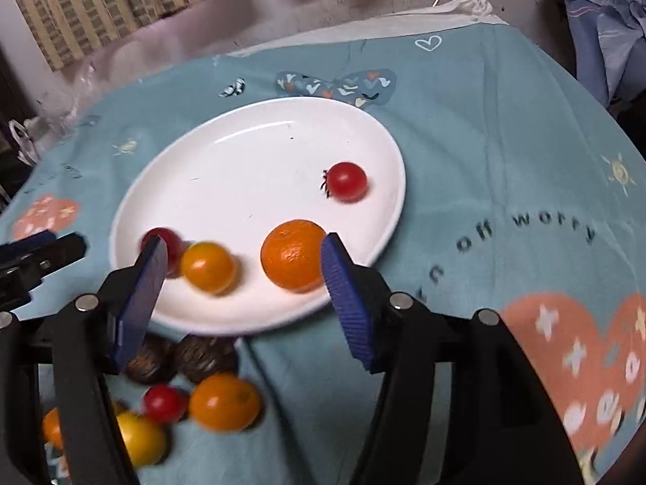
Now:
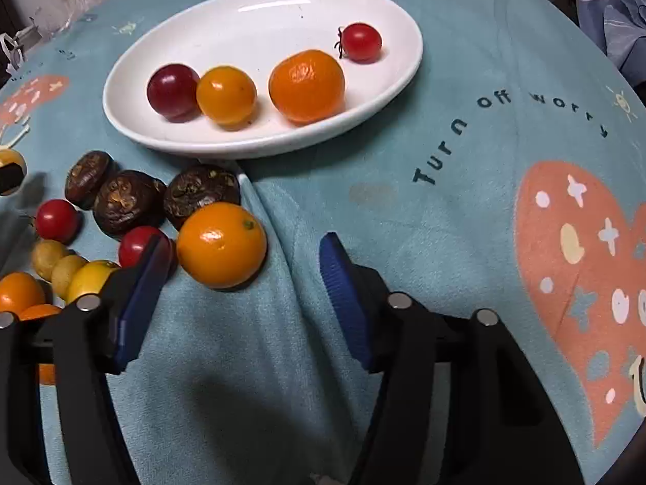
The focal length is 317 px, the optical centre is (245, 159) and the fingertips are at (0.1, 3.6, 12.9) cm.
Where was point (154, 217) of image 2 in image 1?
[170, 373]
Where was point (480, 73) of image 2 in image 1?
[464, 203]
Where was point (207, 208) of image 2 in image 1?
[210, 380]
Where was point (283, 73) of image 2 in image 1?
[272, 249]
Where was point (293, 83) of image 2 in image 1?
[276, 262]
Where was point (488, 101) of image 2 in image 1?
[468, 242]
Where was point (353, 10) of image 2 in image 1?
[339, 139]
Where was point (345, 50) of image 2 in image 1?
[331, 193]
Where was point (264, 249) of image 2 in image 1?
[259, 409]
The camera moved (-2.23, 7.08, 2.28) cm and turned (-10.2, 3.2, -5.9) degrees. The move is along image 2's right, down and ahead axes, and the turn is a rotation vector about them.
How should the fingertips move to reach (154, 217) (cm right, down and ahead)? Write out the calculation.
In image 1: (170, 373)
Lens distortion: too large to triangulate
Depth by eye ≈ 16.7 cm
Right of the camera ≈ -5.0 cm
Down from the camera ≈ 3.2 cm
From the fingertips = (right, down, depth) − fingertips = (-5.0, 3.2, 16.7) − (0.1, 3.6, 12.9) = (-5.1, -0.4, 3.8) cm
Would closing now pinch that exact spot? no
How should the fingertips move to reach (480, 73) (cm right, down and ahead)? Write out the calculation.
In image 1: (464, 203)
Lens distortion: too large to triangulate
Depth by eye ≈ 16.2 cm
Right of the camera ≈ 15.7 cm
Down from the camera ≈ -5.7 cm
From the fingertips = (right, down, depth) − fingertips = (15.7, -5.7, 16.2) − (0.1, 3.6, 12.9) = (15.6, -9.3, 3.3) cm
Would closing now pinch that exact spot? no
